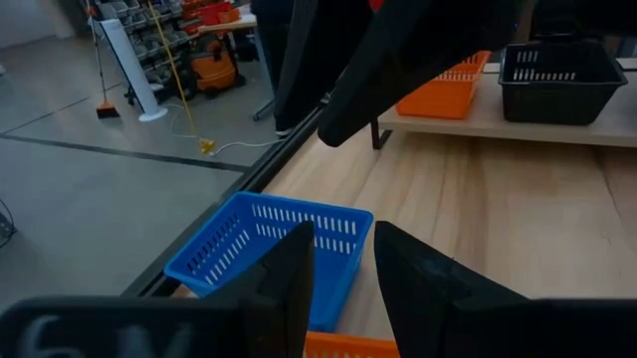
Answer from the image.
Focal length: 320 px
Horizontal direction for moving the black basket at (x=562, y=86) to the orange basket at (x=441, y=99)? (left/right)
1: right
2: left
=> 2
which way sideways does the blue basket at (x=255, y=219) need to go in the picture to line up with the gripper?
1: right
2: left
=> 1
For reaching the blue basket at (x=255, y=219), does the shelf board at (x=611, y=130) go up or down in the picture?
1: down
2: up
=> 1
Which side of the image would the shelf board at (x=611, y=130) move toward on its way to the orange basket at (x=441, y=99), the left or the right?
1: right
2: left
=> 2
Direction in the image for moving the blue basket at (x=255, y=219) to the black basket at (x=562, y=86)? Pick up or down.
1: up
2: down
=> 1
